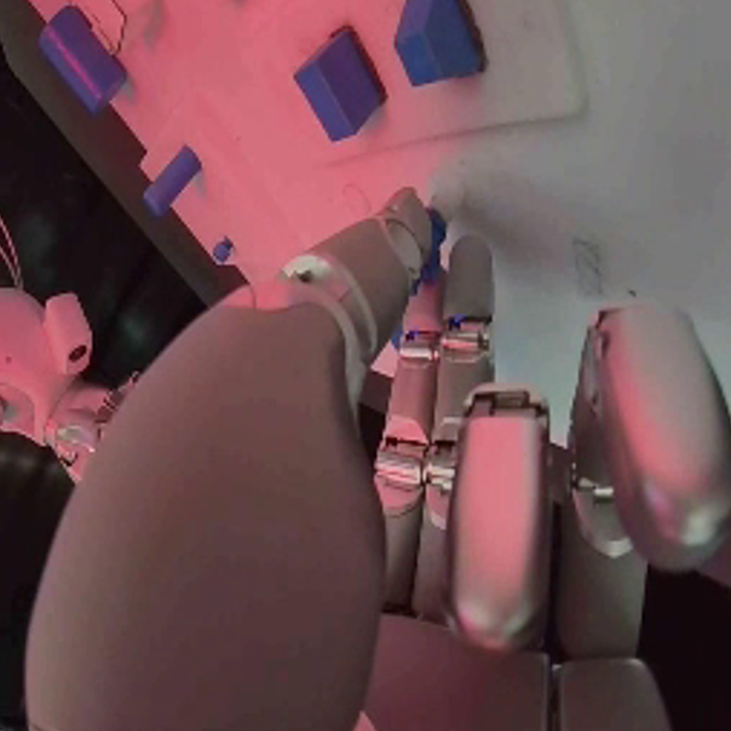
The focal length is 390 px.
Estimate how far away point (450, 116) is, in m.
0.101
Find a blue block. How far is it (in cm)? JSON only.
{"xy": [341, 82], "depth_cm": 10.1}
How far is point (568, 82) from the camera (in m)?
0.073
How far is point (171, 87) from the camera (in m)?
0.197
